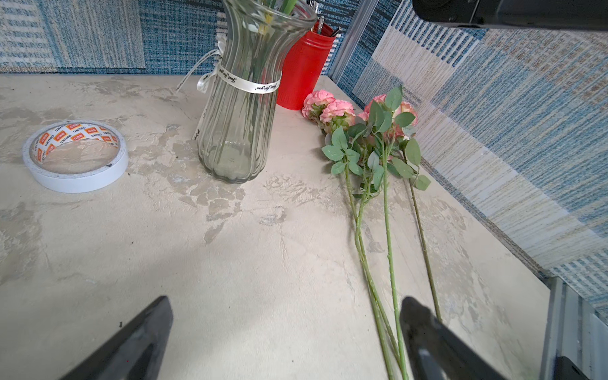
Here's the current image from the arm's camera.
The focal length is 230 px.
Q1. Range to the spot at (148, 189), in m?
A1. approx. 0.269 metres

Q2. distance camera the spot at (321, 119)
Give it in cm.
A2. approx. 49.8 centimetres

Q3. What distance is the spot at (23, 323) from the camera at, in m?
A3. approx. 0.166 metres

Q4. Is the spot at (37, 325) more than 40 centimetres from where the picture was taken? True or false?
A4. false

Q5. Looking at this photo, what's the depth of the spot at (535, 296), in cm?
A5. approx. 44.6 centimetres

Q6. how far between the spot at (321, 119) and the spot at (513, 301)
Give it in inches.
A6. approx. 18.0 inches

